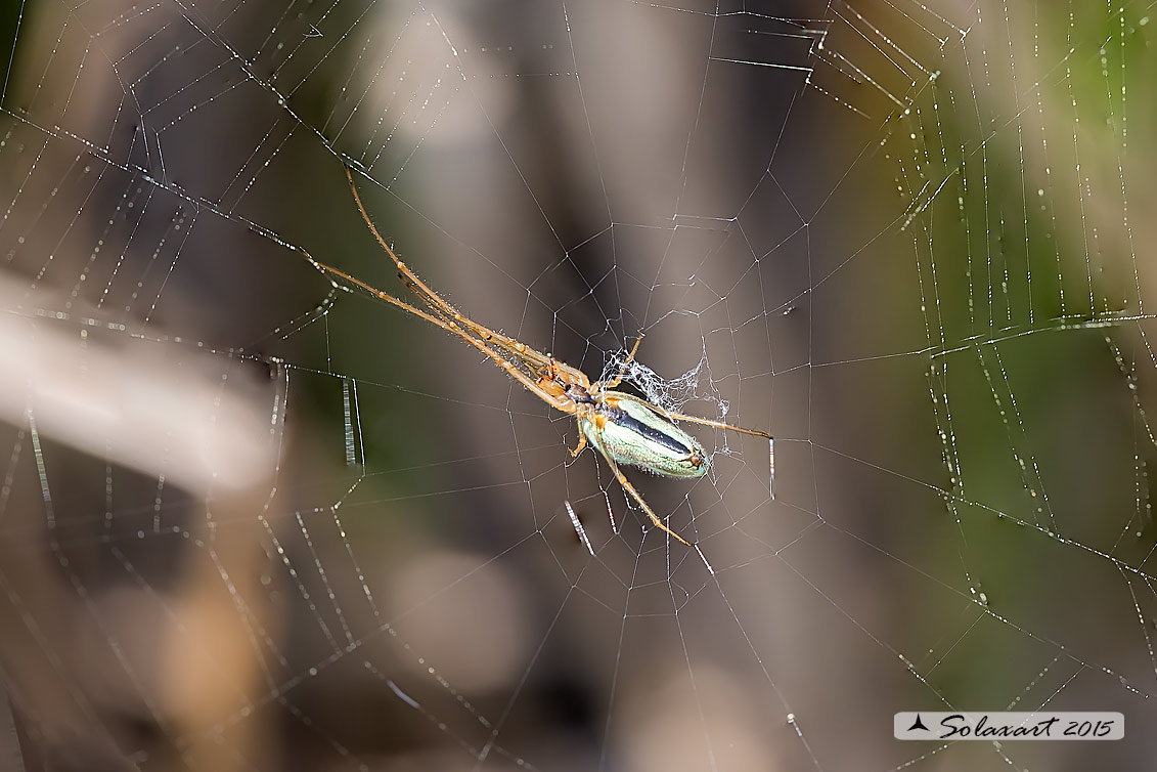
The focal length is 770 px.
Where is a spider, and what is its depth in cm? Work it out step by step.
Location: (570, 389)
Endpoints: (306, 254), (774, 472)
Apparent size = √((774 - 306)² + (472 - 254)²) = 516 px
Actual size ≈ 2.6 cm
Distance from the camera = focal length · actual size / apparent size = 770 · 2.6 / 516 = 3.9 cm
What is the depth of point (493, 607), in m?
0.044
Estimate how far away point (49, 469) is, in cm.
3.8
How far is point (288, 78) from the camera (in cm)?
3.6
